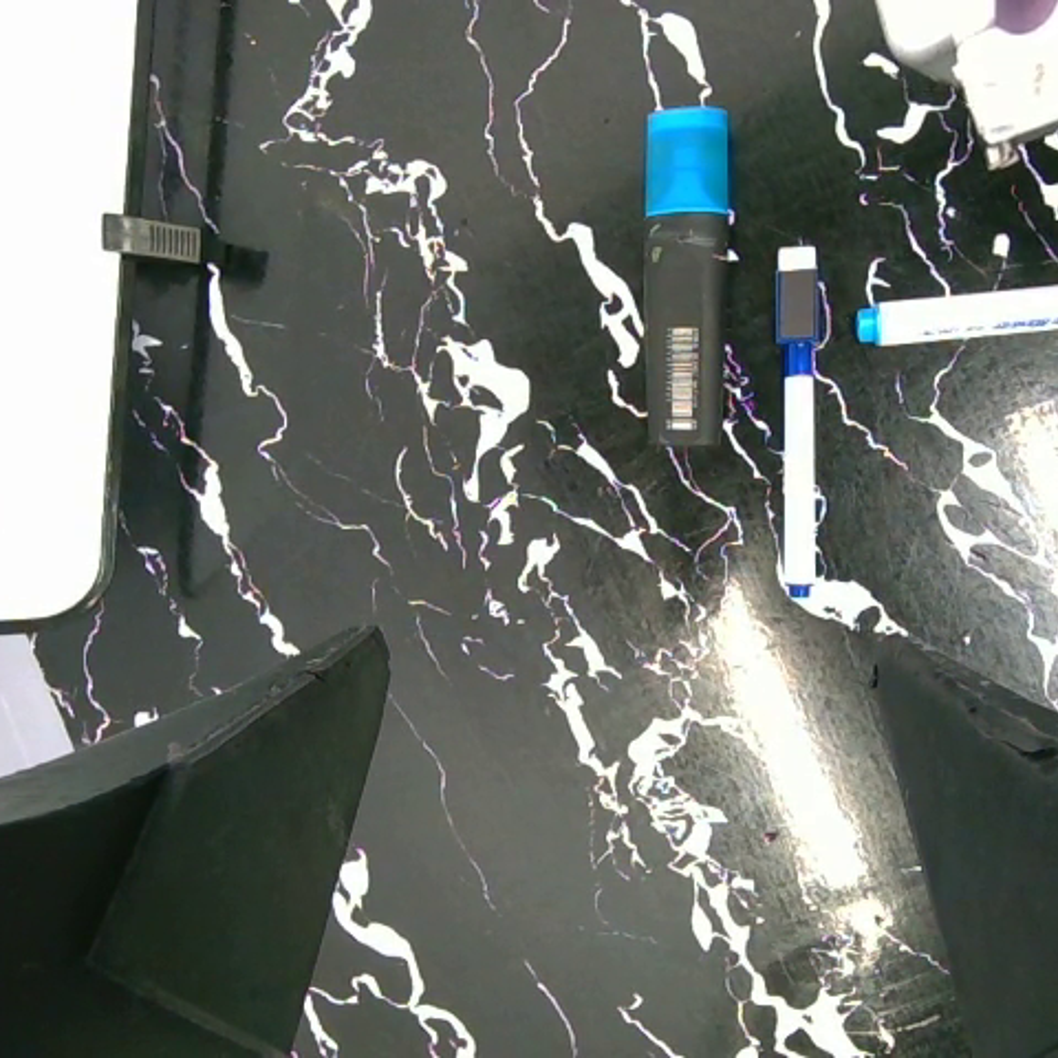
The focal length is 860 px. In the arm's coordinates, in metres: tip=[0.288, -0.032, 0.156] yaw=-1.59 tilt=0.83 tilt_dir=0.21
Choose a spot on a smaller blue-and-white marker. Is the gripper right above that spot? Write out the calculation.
Smaller blue-and-white marker: at (799, 276)
Going straight down, the gripper lands at: (736, 568)
Offset right in the picture ≈ 0.019 m
Offset up in the picture ≈ 0.094 m
Picture right, in the arm's axes = (cos(yaw), sin(yaw)) = (cos(-1.59), sin(-1.59)) = (-0.019, -1.000)
Picture up, in the arm's axes = (-sin(yaw), cos(yaw)) = (1.000, -0.019)
Move = offset right × picture right + offset up × picture up = 0.019 × (-0.019, -1.000) + 0.094 × (1.000, -0.019) = (0.094, -0.021) m
New position = tip + move = (0.288, -0.032) + (0.094, -0.021) = (0.382, -0.053) m
Length of the move = √(0.094² + (-0.021)²) = 0.096 m
Lined up (within 0.02 m)? 0.096 ≥ 0.02, so no
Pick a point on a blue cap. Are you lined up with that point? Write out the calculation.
Blue cap: at (686, 159)
Going straight down, the gripper lands at: (736, 568)
Offset right in the picture ≈ -0.015 m
Offset up in the picture ≈ 0.130 m
Picture right, in the arm's axes = (cos(yaw), sin(yaw)) = (cos(-1.59), sin(-1.59)) = (-0.019, -1.000)
Picture up, in the arm's axes = (-sin(yaw), cos(yaw)) = (1.000, -0.019)
Move = offset right × picture right + offset up × picture up = -0.015 × (-0.019, -1.000) + 0.130 × (1.000, -0.019) = (0.130, 0.013) m
New position = tip + move = (0.288, -0.032) + (0.130, 0.013) = (0.418, -0.019) m
Length of the move = √(0.130² + 0.013²) = 0.131 m
Lined up (within 0.02 m)? 0.131 ≥ 0.02, so no
